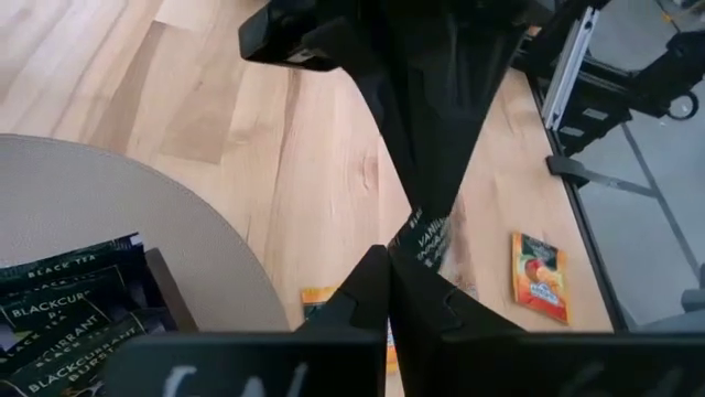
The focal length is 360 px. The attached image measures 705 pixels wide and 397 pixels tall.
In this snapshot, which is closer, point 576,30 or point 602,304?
point 602,304

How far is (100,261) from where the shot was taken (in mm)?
164

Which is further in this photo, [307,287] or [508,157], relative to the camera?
[508,157]

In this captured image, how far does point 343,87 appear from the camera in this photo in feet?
1.252

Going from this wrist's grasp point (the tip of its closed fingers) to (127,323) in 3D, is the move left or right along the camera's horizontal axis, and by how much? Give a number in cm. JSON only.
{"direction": "left", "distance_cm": 10.8}

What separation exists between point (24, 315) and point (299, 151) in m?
0.215

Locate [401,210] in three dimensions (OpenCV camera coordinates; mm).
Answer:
(42, 8, 326)

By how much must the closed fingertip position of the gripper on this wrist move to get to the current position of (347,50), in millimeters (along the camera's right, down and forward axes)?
(-13, -72, 16)

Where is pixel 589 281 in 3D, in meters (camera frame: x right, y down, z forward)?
(0.239, 0.081, 0.360)

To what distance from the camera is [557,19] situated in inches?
18.41

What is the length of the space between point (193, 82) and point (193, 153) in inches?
3.11

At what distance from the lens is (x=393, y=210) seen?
32.3cm

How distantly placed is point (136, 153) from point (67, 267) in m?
0.135

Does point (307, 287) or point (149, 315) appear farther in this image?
point (307, 287)

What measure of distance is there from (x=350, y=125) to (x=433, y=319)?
0.310 metres

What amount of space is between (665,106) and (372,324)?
75.7cm

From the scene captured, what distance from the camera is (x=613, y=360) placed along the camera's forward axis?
0.111 ft

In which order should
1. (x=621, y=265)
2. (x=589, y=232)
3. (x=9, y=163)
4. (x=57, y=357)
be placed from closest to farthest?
(x=57, y=357), (x=9, y=163), (x=589, y=232), (x=621, y=265)

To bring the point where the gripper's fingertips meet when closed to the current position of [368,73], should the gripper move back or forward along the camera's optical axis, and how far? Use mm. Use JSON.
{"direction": "forward", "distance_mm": 18}

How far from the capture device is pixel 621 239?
1.729 metres

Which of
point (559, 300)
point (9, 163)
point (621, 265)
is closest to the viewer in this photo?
point (9, 163)

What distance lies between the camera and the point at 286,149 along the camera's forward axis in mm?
317

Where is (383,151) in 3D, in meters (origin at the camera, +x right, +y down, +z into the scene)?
(0.028, -0.050, 0.355)

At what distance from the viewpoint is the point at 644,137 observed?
2326 mm

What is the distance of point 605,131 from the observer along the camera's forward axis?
616 millimetres

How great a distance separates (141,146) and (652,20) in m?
4.633

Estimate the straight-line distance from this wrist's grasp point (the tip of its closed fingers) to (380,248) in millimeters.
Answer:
9
